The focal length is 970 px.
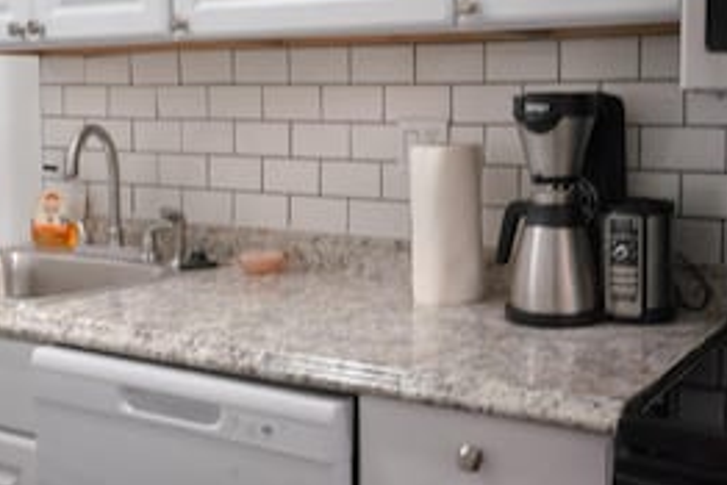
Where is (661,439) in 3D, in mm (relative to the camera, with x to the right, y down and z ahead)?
(324, 212, 1038)

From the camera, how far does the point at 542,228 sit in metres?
1.47

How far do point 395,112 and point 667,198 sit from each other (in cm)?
58

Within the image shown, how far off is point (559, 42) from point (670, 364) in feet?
2.39

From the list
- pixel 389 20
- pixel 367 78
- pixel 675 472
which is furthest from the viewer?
pixel 367 78

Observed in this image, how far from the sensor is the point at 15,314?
1.67 metres

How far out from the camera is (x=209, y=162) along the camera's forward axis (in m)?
2.26

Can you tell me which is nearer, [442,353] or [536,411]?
[536,411]

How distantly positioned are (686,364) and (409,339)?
0.40m

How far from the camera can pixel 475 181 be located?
1644 millimetres

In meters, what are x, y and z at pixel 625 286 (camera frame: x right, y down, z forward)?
(0.41, 0.07, 1.47)

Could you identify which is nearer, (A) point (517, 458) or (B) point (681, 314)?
(A) point (517, 458)

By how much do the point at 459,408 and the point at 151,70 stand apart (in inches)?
56.0

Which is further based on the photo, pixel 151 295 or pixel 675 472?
pixel 151 295

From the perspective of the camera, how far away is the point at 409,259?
195 centimetres

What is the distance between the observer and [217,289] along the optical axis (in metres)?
1.86

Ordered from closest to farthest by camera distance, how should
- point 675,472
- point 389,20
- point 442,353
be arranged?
point 675,472 < point 442,353 < point 389,20

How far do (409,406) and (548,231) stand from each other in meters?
0.38

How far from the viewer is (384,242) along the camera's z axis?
6.59 ft

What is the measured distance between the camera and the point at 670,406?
3.65 feet

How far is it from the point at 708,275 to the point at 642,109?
1.03ft

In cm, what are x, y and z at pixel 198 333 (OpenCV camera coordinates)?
(-24, 13, 147)

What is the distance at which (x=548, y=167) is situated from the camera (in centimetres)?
148
